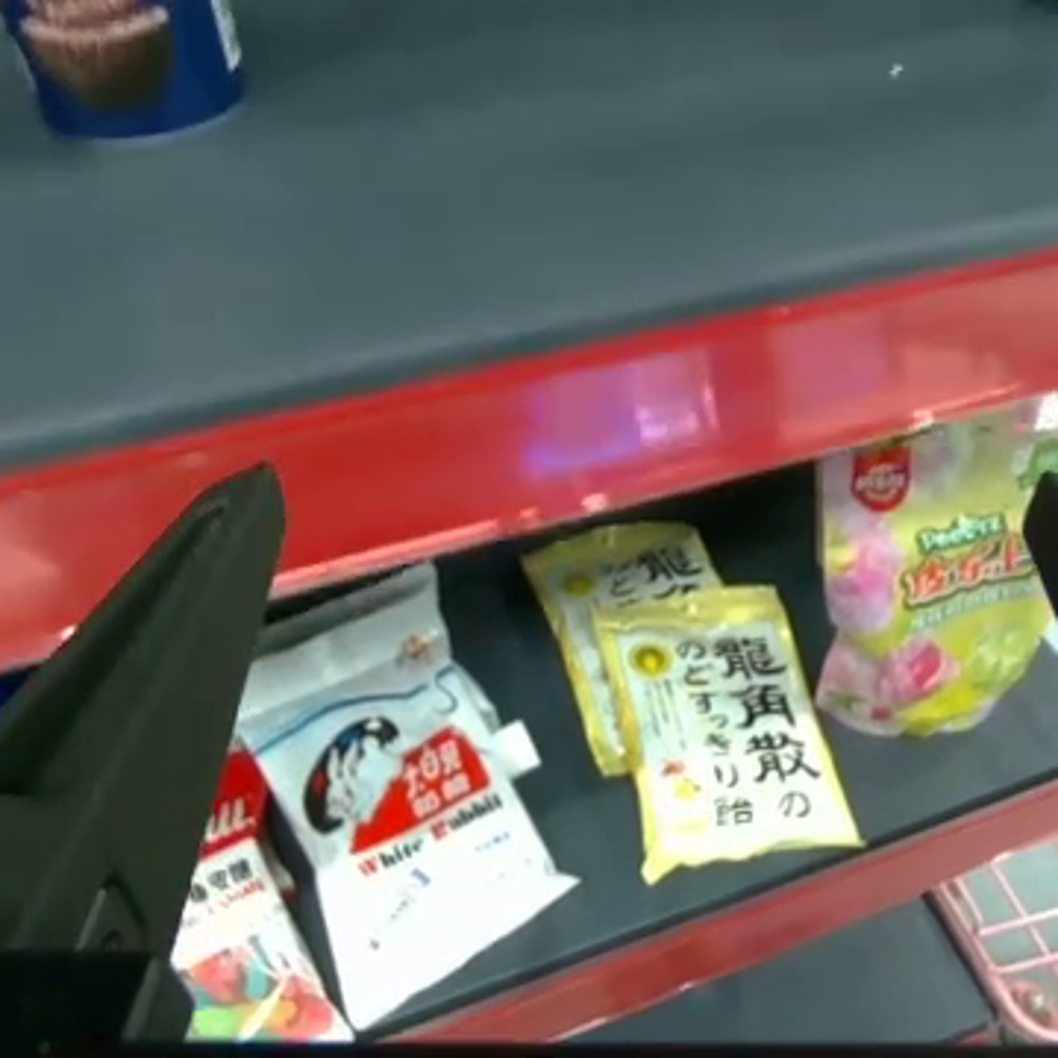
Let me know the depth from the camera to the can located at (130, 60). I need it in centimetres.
about 28.4 centimetres

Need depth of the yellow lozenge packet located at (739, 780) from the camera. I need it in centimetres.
about 57.1 centimetres

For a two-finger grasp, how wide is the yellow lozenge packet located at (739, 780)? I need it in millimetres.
about 118 millimetres

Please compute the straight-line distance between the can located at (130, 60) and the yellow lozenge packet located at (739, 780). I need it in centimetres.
about 46.1 centimetres

